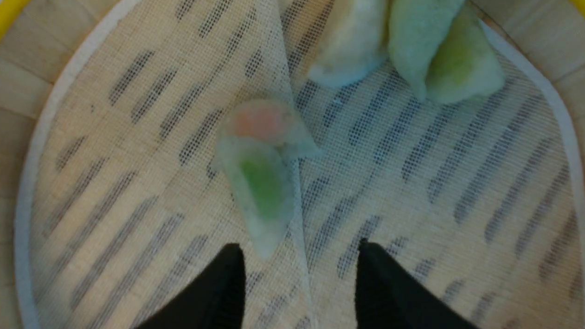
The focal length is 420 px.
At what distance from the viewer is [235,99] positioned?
7.03 inches

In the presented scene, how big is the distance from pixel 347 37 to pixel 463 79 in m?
0.053

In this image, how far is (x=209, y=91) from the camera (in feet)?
0.590

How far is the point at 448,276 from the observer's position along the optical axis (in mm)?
171

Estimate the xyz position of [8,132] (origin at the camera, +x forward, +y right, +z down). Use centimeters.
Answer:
(16.1, -10.8, -1.2)

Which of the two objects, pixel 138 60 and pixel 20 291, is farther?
pixel 138 60

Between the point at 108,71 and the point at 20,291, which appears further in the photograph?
the point at 108,71

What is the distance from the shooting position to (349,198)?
17.6 cm

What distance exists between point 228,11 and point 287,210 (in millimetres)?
89

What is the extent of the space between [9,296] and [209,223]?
0.077m

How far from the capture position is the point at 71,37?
0.558 ft

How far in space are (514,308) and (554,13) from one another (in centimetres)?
12.0

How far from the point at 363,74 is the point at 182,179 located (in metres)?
0.088

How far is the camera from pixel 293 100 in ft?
0.590

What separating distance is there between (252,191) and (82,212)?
69mm

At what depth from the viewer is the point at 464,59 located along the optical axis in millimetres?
178

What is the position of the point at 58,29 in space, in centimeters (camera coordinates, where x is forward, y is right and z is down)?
(16.3, -9.0, -5.2)

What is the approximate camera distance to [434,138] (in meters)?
0.180

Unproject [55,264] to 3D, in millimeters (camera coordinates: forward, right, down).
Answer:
(166, -94, 40)

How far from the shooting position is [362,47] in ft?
0.565
